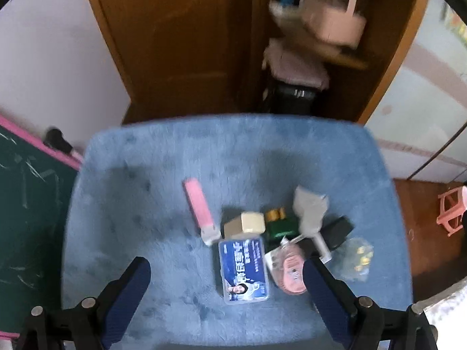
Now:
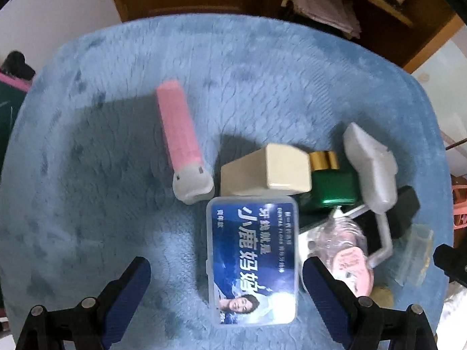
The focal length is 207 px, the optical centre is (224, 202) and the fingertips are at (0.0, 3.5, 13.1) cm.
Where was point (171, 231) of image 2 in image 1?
[200, 259]
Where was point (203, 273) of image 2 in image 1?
[219, 280]
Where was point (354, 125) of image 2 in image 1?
[297, 188]
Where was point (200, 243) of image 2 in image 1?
[216, 263]
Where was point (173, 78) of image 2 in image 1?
[192, 176]
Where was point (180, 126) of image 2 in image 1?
[200, 205]
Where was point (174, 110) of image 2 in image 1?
[196, 197]
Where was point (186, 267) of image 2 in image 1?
[210, 278]
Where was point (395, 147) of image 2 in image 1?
[336, 191]
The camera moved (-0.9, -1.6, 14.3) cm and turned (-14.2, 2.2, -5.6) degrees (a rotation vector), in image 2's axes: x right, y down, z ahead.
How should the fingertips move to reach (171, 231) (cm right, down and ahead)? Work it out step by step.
In image 1: (200, 259)
Lens distortion: too large to triangulate
Depth by eye ≈ 14.9 cm
Right of the camera ≈ -4.0 cm
Down from the camera ≈ 2.1 cm
Offset = (right, down, depth) - fingertips = (-4.0, 2.1, 14.9) - (0.0, 3.5, 13.1) = (-4.0, -1.4, 1.8) cm
Between the fingers? no
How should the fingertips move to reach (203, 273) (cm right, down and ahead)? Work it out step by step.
In image 1: (219, 280)
Lens distortion: too large to triangulate
Depth by eye ≈ 14.6 cm
Right of the camera ≈ -1.6 cm
Down from the camera ≈ 5.2 cm
Offset = (right, down, depth) - fingertips = (-1.6, 5.2, 14.6) - (0.0, 3.5, 13.1) = (-1.6, 1.7, 1.5) cm
Between the fingers? no
